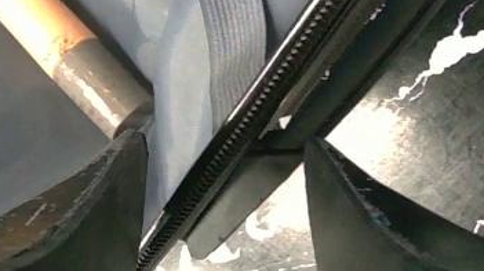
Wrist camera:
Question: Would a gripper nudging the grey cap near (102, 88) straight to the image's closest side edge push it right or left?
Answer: left

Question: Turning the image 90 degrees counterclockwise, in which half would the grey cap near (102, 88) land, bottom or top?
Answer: bottom

